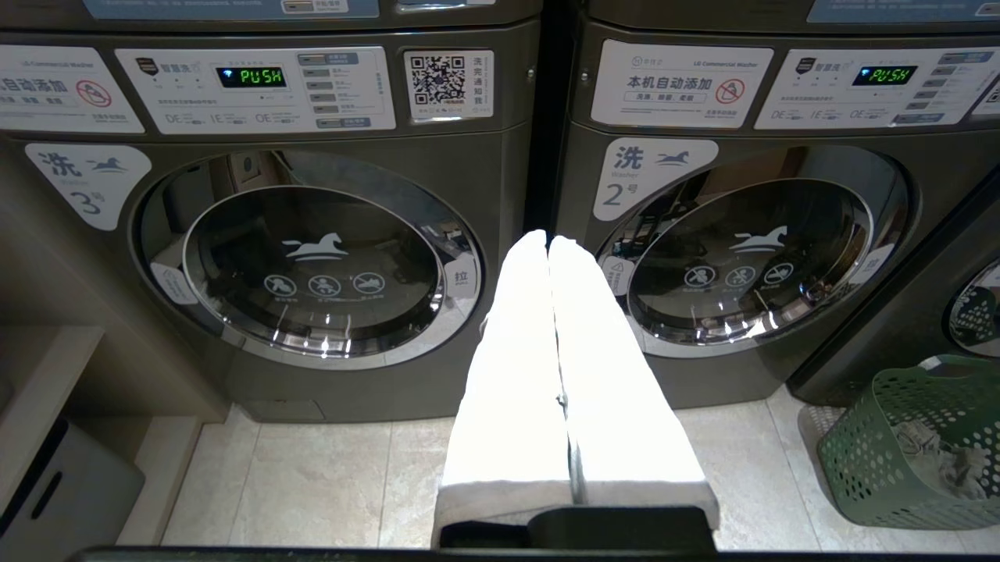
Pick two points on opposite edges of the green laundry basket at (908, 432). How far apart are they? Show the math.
Actual size ≈ 35.8 cm
Opposite edges: (908, 368), (908, 528)
Size in pixels = 528 - 368 = 160 px
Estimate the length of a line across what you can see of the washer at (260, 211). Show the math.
Actual size ≈ 68.2 cm
Opposite edges: (65, 211), (522, 211)
Size in pixels = 522 - 65 = 457 px
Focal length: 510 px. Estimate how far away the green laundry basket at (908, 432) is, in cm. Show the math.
Distance = focal length * actual size / size in pixels = 510 * 35.8 / 160 = 114.1 cm
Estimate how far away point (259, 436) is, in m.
1.31
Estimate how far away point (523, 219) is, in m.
0.87
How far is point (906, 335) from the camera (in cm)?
110.4
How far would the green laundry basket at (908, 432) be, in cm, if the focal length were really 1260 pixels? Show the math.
Distance = focal length * actual size / size in pixels = 1260 * 35.8 / 160 = 281.9 cm
